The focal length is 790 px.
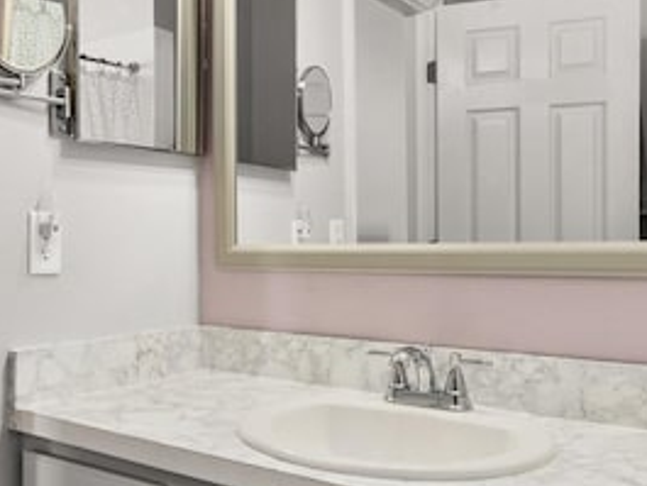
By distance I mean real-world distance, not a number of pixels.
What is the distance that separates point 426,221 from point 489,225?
0.37 ft

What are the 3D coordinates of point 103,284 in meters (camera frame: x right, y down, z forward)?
(-0.42, 0.08, 1.46)

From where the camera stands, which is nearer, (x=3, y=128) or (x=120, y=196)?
(x=3, y=128)

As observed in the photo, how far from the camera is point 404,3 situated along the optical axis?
152 cm

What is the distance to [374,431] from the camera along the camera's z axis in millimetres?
1361

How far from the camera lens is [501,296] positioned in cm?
142

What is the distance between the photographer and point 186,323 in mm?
1691

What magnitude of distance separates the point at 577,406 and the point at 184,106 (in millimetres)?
928

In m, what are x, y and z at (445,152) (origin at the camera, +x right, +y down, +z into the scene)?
(0.21, -0.16, 1.47)

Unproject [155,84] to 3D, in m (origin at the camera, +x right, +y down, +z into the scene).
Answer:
(-0.34, -0.32, 1.56)

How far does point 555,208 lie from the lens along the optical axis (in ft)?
4.49

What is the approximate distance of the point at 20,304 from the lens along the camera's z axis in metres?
1.28

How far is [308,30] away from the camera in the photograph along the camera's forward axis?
1.61 m

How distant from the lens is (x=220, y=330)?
169 centimetres

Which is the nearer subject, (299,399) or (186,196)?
(299,399)

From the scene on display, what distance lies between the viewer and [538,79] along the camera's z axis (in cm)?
139

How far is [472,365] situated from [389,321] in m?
0.18

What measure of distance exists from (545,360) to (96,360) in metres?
0.78

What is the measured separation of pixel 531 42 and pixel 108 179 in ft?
2.55

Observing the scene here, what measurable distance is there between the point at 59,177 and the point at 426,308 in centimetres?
70

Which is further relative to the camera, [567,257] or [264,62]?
[264,62]
